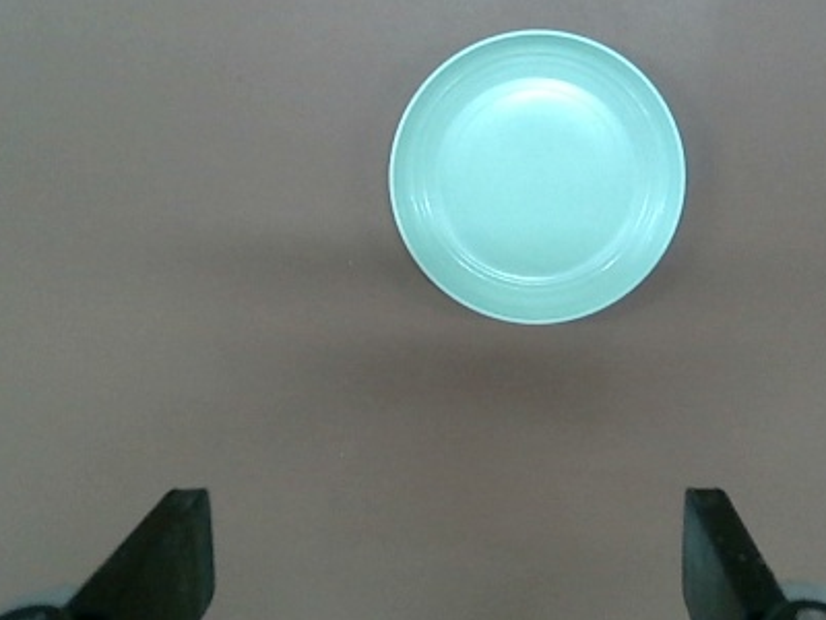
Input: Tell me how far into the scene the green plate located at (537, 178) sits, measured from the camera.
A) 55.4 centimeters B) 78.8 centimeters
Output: A)
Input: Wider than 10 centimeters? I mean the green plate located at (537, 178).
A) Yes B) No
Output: A)
